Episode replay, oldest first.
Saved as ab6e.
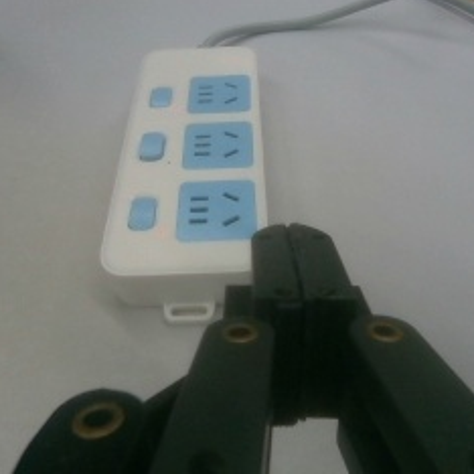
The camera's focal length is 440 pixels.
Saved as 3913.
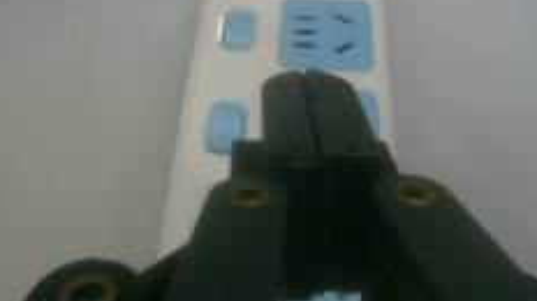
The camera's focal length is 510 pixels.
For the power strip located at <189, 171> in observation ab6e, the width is 3.0in.
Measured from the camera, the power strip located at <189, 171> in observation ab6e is 8.3in away.
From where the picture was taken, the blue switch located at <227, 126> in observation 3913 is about 6.5in away.
